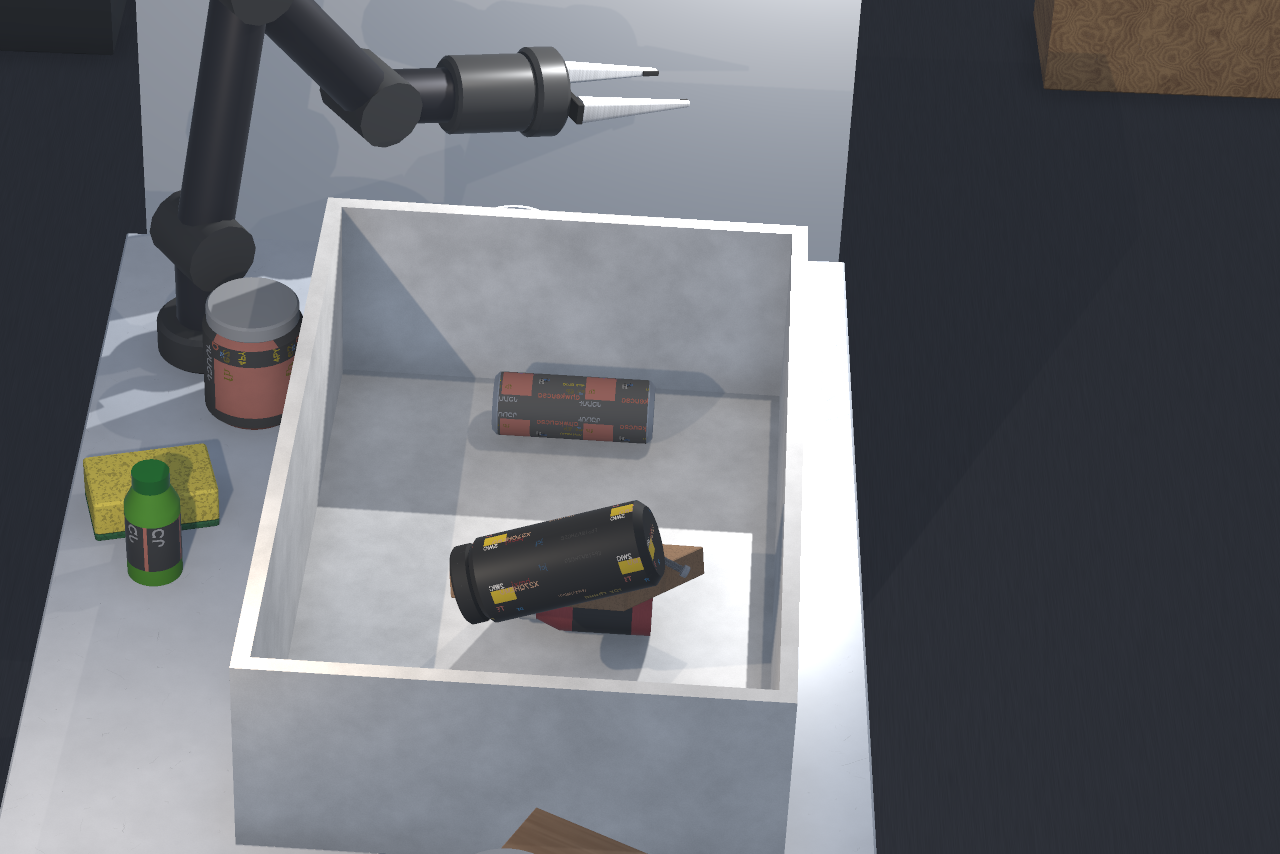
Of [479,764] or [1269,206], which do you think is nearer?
[479,764]

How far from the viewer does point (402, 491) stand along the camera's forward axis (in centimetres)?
304.3

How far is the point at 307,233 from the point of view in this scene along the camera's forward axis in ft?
11.690

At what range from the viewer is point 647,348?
10.319ft

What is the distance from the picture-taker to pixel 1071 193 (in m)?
4.711

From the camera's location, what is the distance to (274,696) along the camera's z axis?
2619mm

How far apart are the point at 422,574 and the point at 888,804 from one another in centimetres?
97.1

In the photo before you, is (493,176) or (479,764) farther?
(493,176)

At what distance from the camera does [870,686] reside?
12.905 feet

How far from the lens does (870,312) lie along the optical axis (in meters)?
4.483

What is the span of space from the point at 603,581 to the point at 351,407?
483 mm

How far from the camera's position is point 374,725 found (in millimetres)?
2631

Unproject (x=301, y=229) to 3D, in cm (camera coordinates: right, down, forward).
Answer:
(-32.5, -19.0, 356.1)

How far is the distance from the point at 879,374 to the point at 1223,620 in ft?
1.838

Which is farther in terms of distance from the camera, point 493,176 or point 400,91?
point 493,176

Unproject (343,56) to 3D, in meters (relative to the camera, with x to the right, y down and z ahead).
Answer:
(-0.251, -0.313, 3.135)

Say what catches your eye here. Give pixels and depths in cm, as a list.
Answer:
- can (573, 407): 307.3 cm
- sponge (117, 482): 298.2 cm

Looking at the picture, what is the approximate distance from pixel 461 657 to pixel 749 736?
1.115ft
